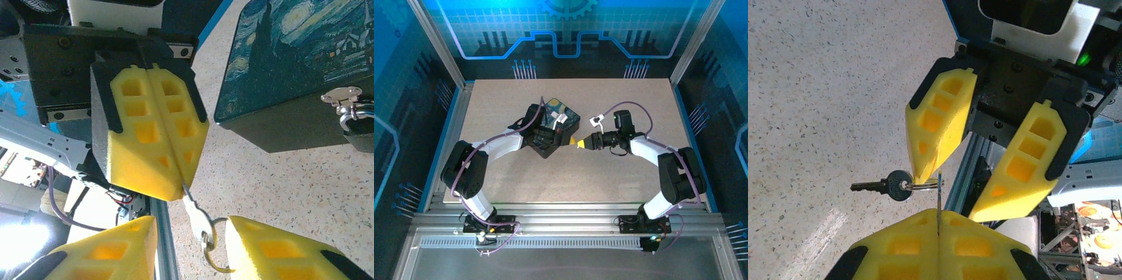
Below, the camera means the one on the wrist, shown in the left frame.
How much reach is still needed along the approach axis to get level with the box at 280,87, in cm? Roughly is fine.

11

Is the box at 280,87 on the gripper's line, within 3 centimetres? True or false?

False.

